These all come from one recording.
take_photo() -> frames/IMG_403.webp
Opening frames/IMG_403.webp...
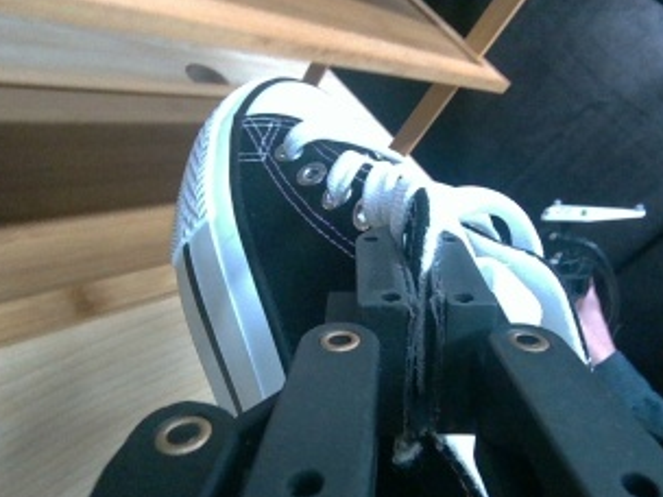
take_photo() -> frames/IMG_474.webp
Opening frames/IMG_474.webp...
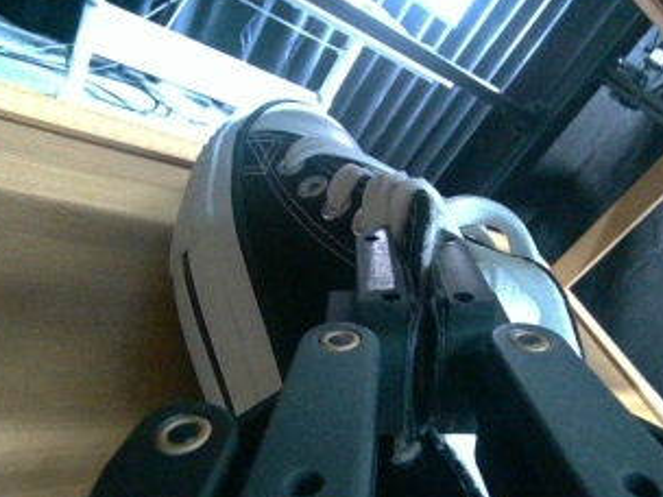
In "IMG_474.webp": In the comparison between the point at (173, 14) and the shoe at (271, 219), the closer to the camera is the shoe at (271, 219).
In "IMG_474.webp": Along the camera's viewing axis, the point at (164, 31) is 56.6 in out.
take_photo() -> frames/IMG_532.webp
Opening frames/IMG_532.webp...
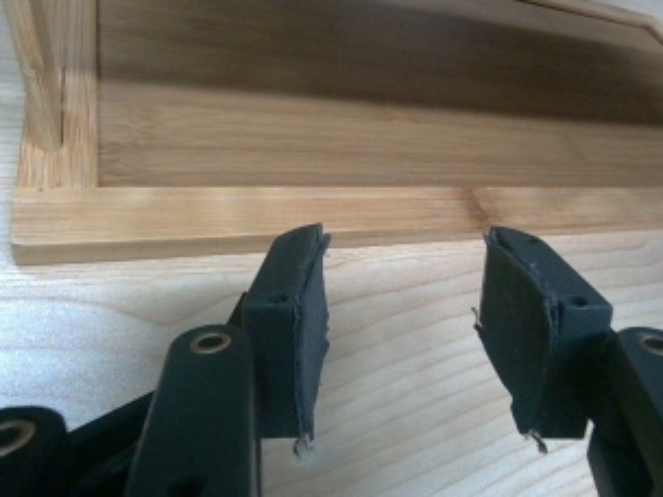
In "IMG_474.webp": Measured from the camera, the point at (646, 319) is 42.8 in away.
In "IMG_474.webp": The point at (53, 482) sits 4.3 in from the camera.
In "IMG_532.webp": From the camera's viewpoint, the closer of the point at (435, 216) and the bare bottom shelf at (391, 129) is the point at (435, 216).
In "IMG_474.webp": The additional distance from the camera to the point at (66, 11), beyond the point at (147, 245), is 46.7 in.
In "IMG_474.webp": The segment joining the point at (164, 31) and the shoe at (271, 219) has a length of 60.0 in.
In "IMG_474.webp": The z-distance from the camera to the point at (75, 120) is 8.5 in.
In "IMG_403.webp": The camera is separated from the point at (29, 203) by 12.0 in.
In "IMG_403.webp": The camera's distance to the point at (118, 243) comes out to 12.6 in.
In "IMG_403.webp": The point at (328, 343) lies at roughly 2.9 in from the camera.
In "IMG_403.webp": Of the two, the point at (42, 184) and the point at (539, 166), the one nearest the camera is the point at (42, 184).
